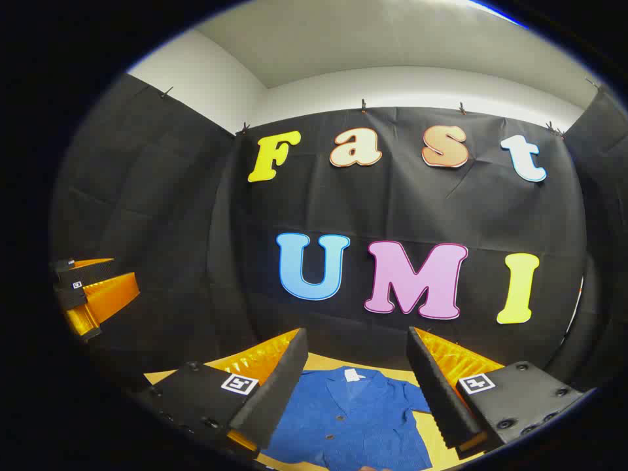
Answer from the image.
Q: How much distance separates the camera from the white neck tag at x=351, y=375?
[A] 316.3 cm
[B] 109.6 cm
[C] 186.2 cm
[D] 64.5 cm
A: D
Q: How much distance separates the camera from the spot at pixel x=316, y=265?
[A] 82.7 cm
[B] 38.5 cm
A: A
Q: How much distance separates the camera from the spot at pixel x=473, y=141?
[A] 30.0 cm
[B] 14.1 cm
[C] 6.7 cm
[D] 63.7 cm
A: D
Q: How much distance separates the camera from the spot at pixel x=517, y=325?
[A] 85.5 cm
[B] 42.3 cm
A: B
Q: How much distance separates the camera from the spot at pixel x=441, y=184?
[A] 486.5 cm
[B] 129.2 cm
[C] 66.6 cm
[D] 250.7 cm
A: C
